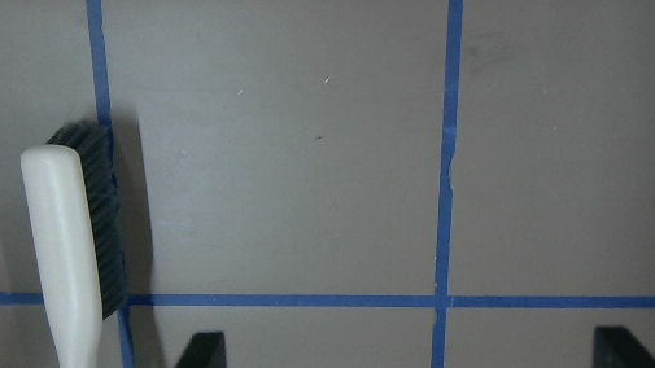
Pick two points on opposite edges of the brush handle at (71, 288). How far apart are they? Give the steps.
Real size ≈ 3.6 cm
Edges: (42, 293), (97, 284)
Apparent size = √((97 − 42)² + (293 − 284)²) = 56 px
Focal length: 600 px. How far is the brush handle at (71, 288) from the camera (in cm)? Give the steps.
Depth = focal length × real size ÷ apparent size = 600 × 3.6 ÷ 56 = 38.6 cm
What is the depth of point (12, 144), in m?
0.433
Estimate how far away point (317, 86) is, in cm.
42.2
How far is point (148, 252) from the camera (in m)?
0.455
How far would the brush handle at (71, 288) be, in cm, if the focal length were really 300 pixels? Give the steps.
Depth = focal length × real size ÷ apparent size = 300 × 3.6 ÷ 56 = 19.3 cm
